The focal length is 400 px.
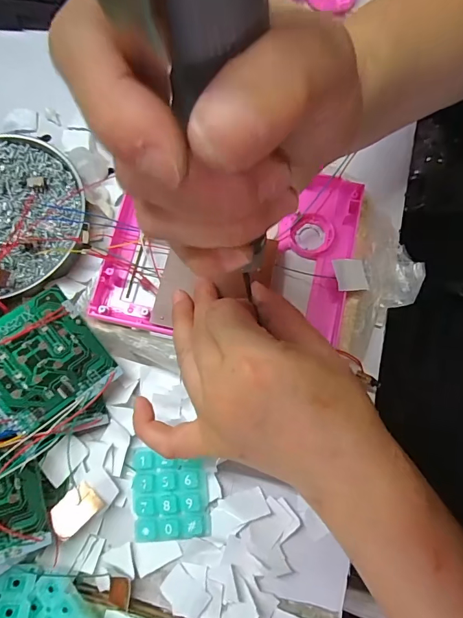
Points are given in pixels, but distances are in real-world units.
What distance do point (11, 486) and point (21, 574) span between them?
0.052 meters

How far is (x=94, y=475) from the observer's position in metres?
0.251

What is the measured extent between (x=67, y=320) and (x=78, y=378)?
0.038 m

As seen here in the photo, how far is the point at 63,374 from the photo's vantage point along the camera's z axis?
252 millimetres

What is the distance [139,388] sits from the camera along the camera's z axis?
280mm

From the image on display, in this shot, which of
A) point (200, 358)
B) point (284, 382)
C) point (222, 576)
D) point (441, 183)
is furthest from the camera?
point (441, 183)

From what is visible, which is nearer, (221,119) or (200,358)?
(221,119)

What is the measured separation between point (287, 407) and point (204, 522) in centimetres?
12.1

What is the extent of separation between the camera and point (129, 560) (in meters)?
0.247

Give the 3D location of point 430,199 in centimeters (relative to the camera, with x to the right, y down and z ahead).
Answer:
(38.7, -21.2, 78.6)

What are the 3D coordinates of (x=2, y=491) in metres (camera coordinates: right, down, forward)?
(-0.133, 0.106, 0.223)

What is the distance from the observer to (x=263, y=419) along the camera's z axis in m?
0.186

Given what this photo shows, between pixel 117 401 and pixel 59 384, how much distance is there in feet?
0.136

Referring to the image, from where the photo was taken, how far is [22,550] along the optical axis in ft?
0.701

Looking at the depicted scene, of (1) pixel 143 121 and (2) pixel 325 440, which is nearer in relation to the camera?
(1) pixel 143 121

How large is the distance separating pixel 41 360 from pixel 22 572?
12.5cm

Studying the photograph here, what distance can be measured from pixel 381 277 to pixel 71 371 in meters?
0.216

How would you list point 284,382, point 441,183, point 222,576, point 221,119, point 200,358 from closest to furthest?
point 221,119
point 284,382
point 200,358
point 222,576
point 441,183

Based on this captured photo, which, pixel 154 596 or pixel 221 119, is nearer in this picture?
pixel 221 119

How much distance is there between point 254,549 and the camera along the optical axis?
24.6 centimetres

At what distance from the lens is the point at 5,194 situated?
1.035ft

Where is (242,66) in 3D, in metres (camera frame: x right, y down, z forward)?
(0.002, -0.055, 0.092)

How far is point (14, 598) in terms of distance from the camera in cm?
21.6
